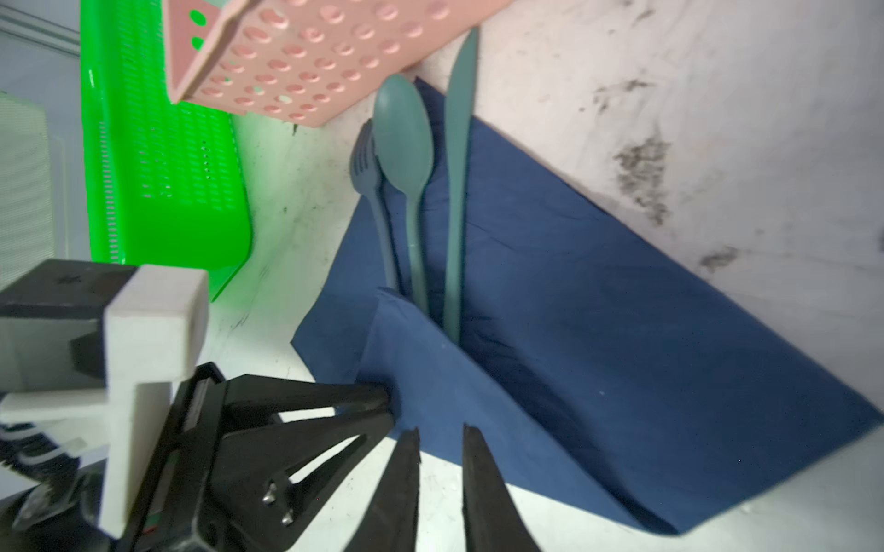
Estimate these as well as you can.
Does the green basket seen at (164,175) appear somewhere other than right of the photo's centre?
1) yes 2) no
1
If the camera rolled a full turn around its lens axis, which side of the image would the pink basket seen at (287,60) be on, right or left?
1) right 2) left
2
